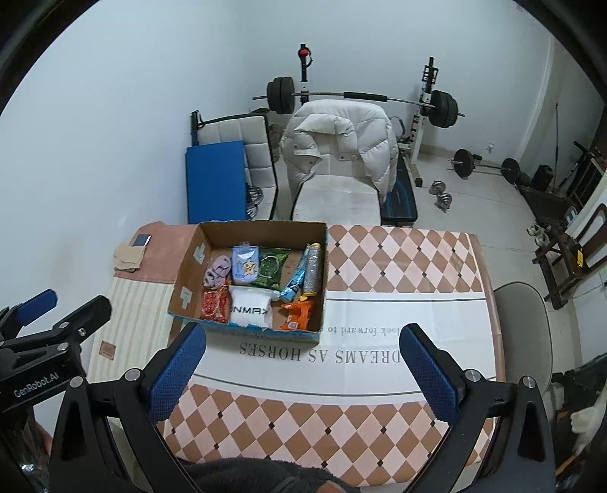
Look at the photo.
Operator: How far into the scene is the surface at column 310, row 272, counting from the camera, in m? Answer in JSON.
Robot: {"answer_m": 0.530}
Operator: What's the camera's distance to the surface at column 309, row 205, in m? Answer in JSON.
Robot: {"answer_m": 1.125}
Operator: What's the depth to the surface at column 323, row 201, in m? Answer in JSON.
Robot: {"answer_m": 1.136}
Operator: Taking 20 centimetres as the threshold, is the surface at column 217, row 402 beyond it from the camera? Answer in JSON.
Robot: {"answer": true}
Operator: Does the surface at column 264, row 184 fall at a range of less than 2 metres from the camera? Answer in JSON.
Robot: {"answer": true}
